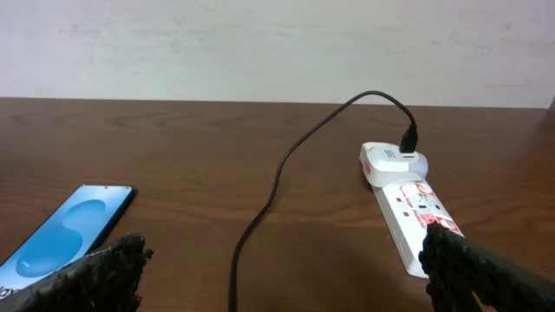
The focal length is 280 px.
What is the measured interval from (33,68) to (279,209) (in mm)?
621

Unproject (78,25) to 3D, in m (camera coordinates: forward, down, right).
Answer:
(0.537, -0.250, -0.379)

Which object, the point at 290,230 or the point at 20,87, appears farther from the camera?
the point at 20,87

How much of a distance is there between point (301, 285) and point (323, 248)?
1.92 inches

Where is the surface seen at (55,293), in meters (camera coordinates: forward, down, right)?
(0.063, 0.031, -0.049)

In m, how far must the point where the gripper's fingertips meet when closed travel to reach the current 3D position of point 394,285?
0.211

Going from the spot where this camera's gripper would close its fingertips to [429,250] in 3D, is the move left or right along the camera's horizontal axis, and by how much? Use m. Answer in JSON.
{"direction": "right", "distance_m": 0.050}

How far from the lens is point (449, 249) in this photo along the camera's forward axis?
79mm

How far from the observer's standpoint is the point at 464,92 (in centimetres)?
58.0

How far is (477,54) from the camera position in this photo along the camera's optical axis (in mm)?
540

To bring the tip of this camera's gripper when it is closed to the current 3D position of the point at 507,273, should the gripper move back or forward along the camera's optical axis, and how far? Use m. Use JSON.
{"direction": "back", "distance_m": 0.033}

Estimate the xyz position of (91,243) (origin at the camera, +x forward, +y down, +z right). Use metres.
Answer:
(0.281, 0.090, -0.185)

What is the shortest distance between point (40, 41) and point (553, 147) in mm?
956

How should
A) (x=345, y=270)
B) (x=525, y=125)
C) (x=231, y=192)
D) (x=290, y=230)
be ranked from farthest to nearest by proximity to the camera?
(x=525, y=125) → (x=231, y=192) → (x=290, y=230) → (x=345, y=270)

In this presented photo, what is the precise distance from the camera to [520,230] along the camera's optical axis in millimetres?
310

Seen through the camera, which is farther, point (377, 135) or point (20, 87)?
point (20, 87)

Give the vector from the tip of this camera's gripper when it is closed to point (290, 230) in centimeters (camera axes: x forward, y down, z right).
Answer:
(21.5, 4.8, 1.8)

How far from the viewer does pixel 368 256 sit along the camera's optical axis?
11.06 inches

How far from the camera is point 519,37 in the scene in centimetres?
52.3

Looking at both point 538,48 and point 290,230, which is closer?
point 290,230

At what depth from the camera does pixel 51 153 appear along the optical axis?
434mm

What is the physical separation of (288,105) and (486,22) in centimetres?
39.6

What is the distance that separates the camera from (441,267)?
84 millimetres

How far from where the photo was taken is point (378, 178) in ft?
1.095

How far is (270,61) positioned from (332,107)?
0.522 feet

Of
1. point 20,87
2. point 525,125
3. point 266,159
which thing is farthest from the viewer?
point 20,87

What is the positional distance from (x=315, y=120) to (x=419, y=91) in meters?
0.237
